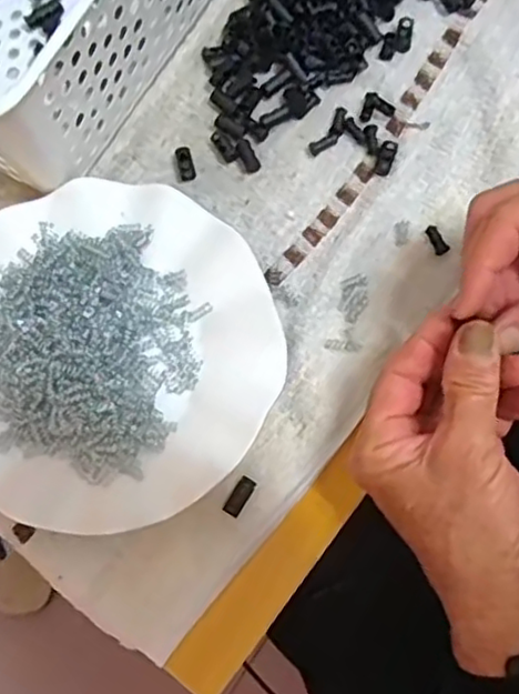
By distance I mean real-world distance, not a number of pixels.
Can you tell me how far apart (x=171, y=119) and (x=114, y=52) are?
0.064 m

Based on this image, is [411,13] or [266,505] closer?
[266,505]

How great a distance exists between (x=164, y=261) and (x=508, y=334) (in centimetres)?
18.2

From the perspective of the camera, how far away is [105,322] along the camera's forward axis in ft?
1.222

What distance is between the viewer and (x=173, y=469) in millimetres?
353

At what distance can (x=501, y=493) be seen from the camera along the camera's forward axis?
290mm

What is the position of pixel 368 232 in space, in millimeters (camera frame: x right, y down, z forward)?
(60, -62, 388)

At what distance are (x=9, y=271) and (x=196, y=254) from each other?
0.338 feet

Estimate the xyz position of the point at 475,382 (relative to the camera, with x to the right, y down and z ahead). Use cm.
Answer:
(9.3, 1.6, 30.4)

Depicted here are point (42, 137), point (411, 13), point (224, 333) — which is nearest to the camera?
point (42, 137)

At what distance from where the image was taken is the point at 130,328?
37.6 centimetres

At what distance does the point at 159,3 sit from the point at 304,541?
294 mm

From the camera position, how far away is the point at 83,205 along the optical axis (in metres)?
0.385

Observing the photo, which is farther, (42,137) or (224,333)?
(224,333)

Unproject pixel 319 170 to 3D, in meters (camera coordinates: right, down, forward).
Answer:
(0.034, -0.101, 0.406)

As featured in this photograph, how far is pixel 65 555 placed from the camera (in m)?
0.358

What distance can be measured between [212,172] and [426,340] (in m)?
0.166

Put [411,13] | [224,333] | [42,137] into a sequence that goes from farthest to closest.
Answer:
[411,13] > [224,333] > [42,137]

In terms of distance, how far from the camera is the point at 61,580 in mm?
357

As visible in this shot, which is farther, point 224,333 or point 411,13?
point 411,13

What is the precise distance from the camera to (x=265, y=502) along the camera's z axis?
362mm

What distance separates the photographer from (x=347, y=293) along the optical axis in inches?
15.27

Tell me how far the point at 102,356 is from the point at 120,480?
0.065 meters
